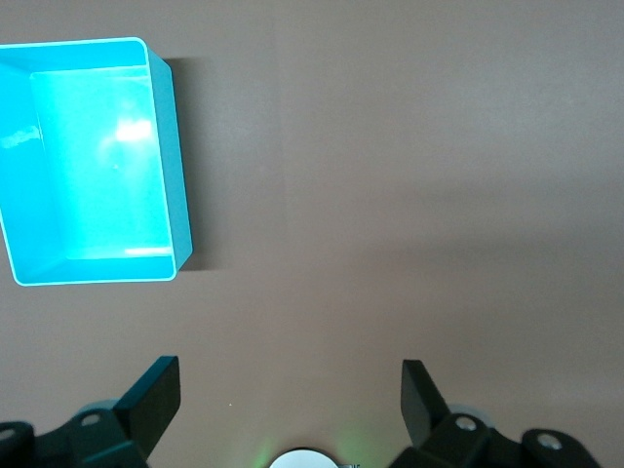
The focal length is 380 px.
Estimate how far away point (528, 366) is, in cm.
66.5
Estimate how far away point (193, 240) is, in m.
0.62
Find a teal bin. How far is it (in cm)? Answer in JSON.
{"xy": [94, 212], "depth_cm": 61.8}
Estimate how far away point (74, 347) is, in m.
0.67
